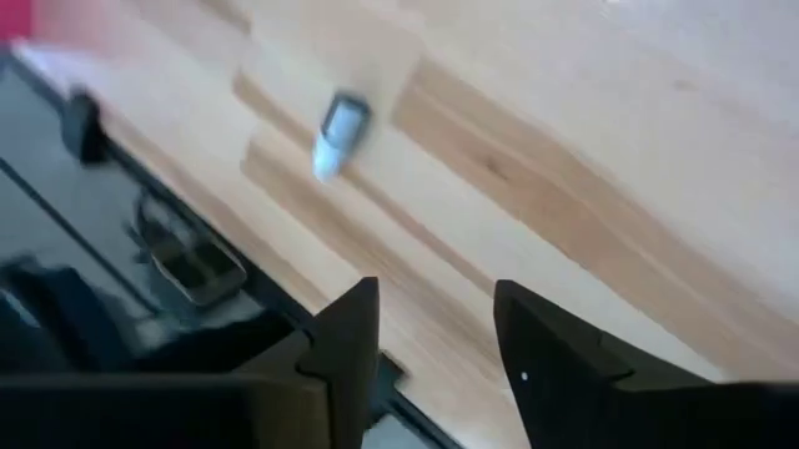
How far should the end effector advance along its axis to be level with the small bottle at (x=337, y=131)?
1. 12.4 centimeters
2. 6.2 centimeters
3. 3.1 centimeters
1. 12.4 centimeters
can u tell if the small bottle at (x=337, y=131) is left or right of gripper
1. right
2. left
2. left
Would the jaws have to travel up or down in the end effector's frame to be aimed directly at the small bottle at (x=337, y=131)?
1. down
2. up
2. up
